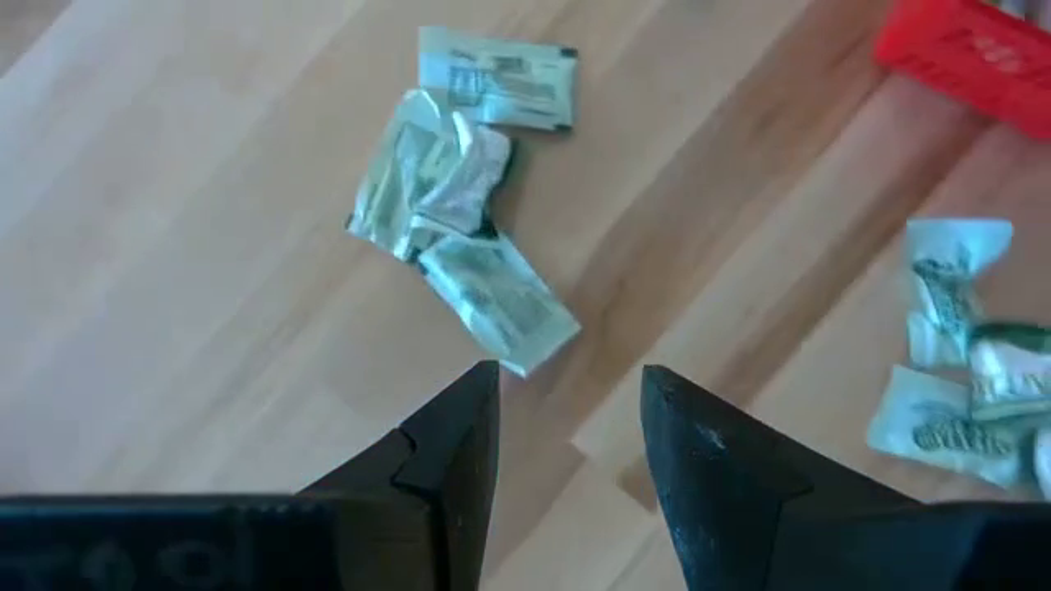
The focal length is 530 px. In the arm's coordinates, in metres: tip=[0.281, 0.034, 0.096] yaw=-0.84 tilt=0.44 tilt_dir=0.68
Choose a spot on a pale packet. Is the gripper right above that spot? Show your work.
Pale packet: at (519, 322)
Spot straight below the gripper: (550, 372)
Offset right in the image ≈ -0.012 m
Offset up in the image ≈ 0.020 m
Image right, in the arm's axes = (cos(yaw), sin(yaw)) = (cos(-0.84), sin(-0.84)) = (0.667, -0.745)
Image up, in the arm's axes = (-sin(yaw), cos(yaw)) = (0.745, 0.667)
Move = offset right × image right + offset up × image up = -0.012 × (0.667, -0.745) + 0.020 × (0.745, 0.667) = (0.007, 0.022) m
Goal = tip + move = (0.281, 0.034) + (0.007, 0.022) = (0.288, 0.056) m
Length of the move = √(0.007² + 0.022²) = 0.023 m
Lined up (within 0.02 m)? 0.023 ≥ 0.02, so no
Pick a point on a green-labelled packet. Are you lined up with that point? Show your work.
Green-labelled packet: at (439, 161)
Spot straight below the gripper: (550, 372)
Offset right in the image ≈ -0.044 m
Offset up in the image ≈ 0.083 m
Image right, in the arm's axes = (cos(yaw), sin(yaw)) = (cos(-0.84), sin(-0.84)) = (0.667, -0.745)
Image up, in the arm's axes = (-sin(yaw), cos(yaw)) = (0.745, 0.667)
Move = offset right × image right + offset up × image up = -0.044 × (0.667, -0.745) + 0.083 × (0.745, 0.667) = (0.032, 0.088) m
Goal = tip + move = (0.281, 0.034) + (0.032, 0.088) = (0.313, 0.122) m
Length of the move = √(0.032² + 0.088²) = 0.094 m
Lined up (within 0.02 m)? 0.094 ≥ 0.02, so no
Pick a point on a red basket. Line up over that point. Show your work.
Red basket: at (972, 50)
Spot straight below the gripper: (550, 372)
Offset right in the image ≈ 0.141 m
Offset up in the image ≈ 0.109 m
Image right, in the arm's axes = (cos(yaw), sin(yaw)) = (cos(-0.84), sin(-0.84)) = (0.667, -0.745)
Image up, in the arm's axes = (-sin(yaw), cos(yaw)) = (0.745, 0.667)
Move = offset right × image right + offset up × image up = 0.141 × (0.667, -0.745) + 0.109 × (0.745, 0.667) = (0.175, -0.032) m
Goal = tip + move = (0.281, 0.034) + (0.175, -0.032) = (0.456, 0.002) m
Length of the move = √(0.175² + (-0.032)²) = 0.178 m
Lined up before the move (within 0.02 m)? 0.178 ≥ 0.02, so no
